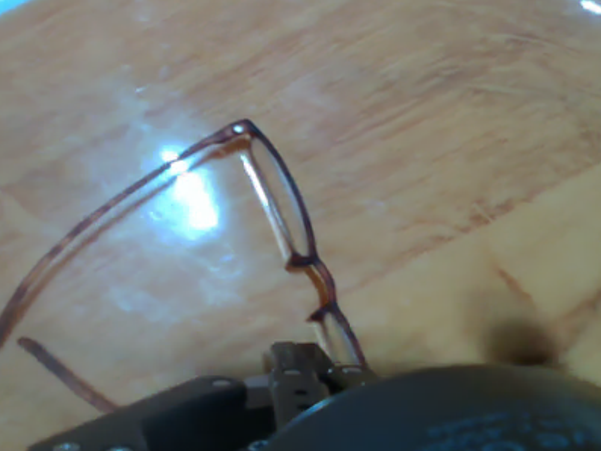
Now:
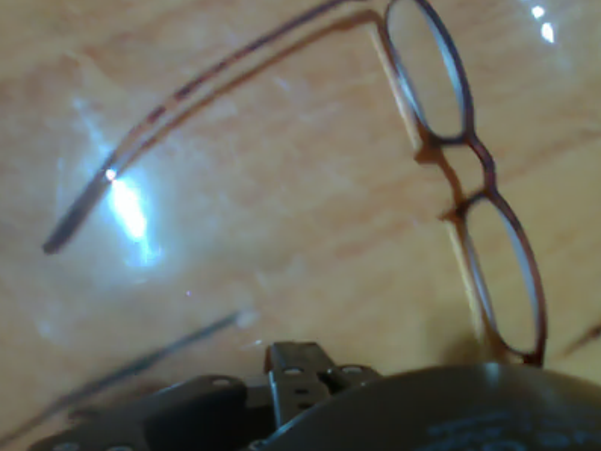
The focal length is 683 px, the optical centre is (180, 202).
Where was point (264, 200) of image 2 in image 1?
[156, 308]
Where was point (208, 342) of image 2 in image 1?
hidden
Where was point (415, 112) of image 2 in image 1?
[281, 228]
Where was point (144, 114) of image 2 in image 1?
[55, 241]
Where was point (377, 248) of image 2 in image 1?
[253, 345]
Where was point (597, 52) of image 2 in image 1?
[448, 162]
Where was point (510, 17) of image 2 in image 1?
[367, 136]
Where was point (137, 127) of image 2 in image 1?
[49, 253]
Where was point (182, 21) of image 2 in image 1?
[84, 159]
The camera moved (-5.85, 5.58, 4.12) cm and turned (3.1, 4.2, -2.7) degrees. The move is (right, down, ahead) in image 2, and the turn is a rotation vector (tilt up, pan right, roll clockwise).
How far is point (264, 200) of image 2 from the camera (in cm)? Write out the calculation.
Match in image 1: (156, 308)
Lens distortion: small
With the camera's turn undone = (156, 308) rotated by (-3.1, -4.2, 2.7) degrees = (99, 344)
Shift in x = 99 − 264 = -165 px
Pixels from centre = 99 − 180 = -81 px
Depth = (focal length × move right − pixels from centre × move ahead) ÷ shift = (683 × (-5.85) − (-81) × 4.12) ÷ (-165) = (-3995.55 − (-333.72)) ÷ (-165) = -3661.83 ÷ (-165) = 22.2 cm
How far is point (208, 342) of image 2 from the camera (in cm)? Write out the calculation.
Match in image 1: hidden, so can't triangulate
Depth by eye ≈ 21.7 cm
